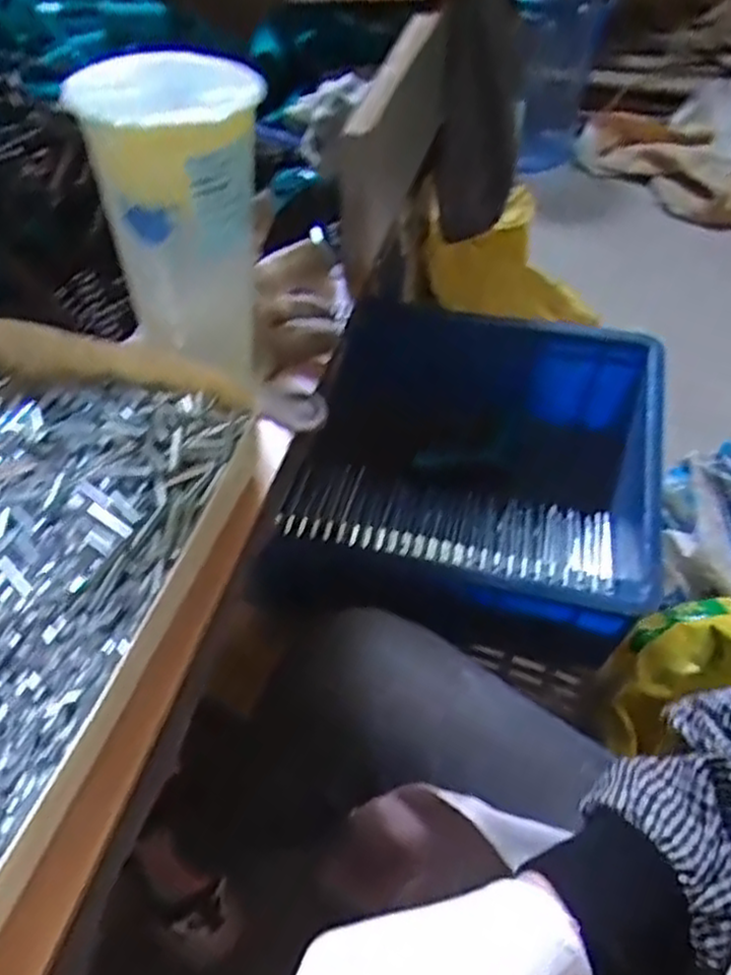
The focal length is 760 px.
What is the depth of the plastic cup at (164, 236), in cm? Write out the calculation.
Edge pixels: (169, 51), (154, 344)
Physical size ≈ 15.4 cm
Size in pixels = √((169 - 154)² + (344 - 51)²) = 293 px
Depth = focal length × physical size / size in pixels = 760 × 15.4 / 293 = 39.9 cm
